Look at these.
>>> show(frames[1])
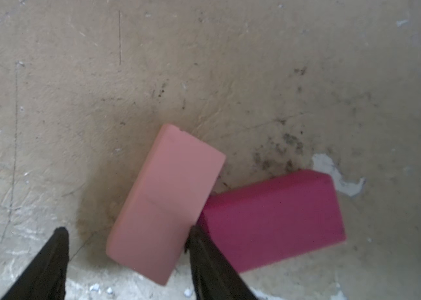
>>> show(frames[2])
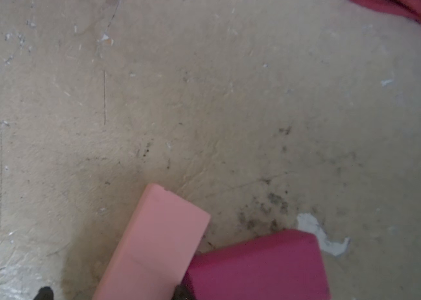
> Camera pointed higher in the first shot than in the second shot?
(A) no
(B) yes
A
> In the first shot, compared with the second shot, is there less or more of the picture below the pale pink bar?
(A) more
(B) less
A
